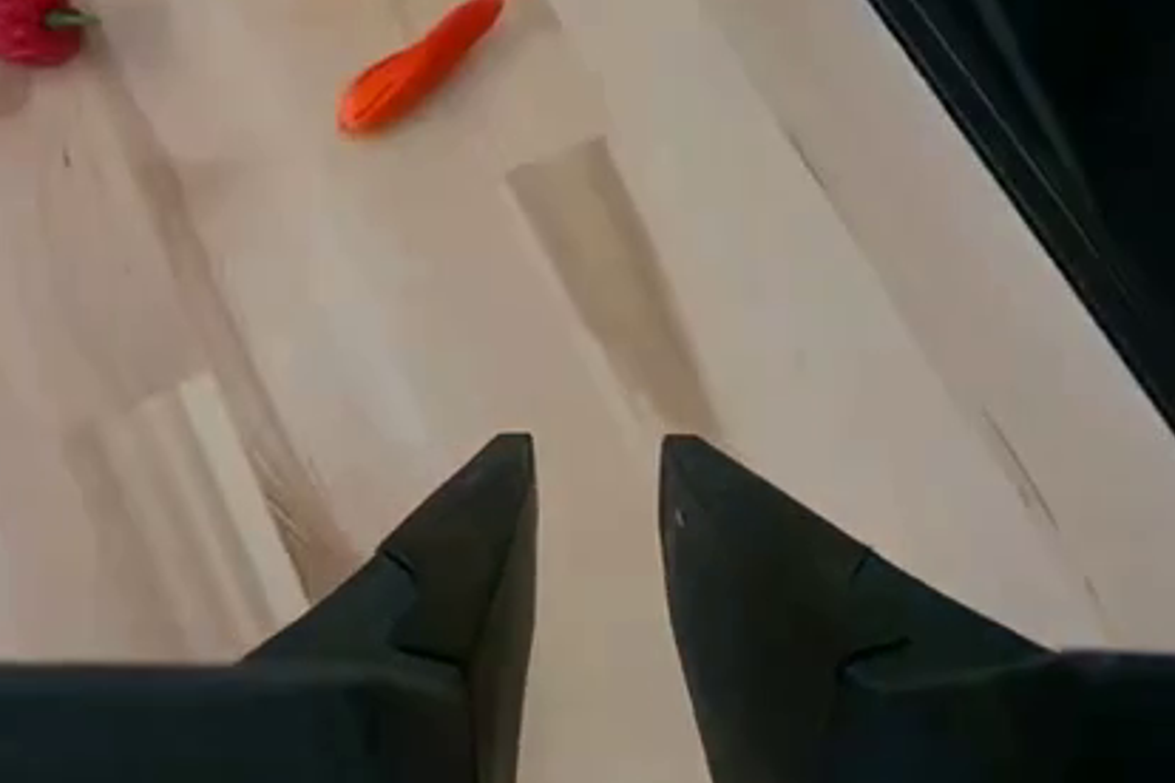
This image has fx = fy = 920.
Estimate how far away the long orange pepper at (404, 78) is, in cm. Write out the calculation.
True span ≈ 5.8 cm
Opposite edges: (338, 124), (500, 13)
Span in pixels = √((500 - 338)² + (124 - 13)²) = 196 px
Depth = focal length × true span / span in pixels = 920 × 5.8 / 196 = 27.2 cm
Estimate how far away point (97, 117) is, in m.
0.257
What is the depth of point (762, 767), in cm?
7.3
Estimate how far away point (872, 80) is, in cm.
28.0
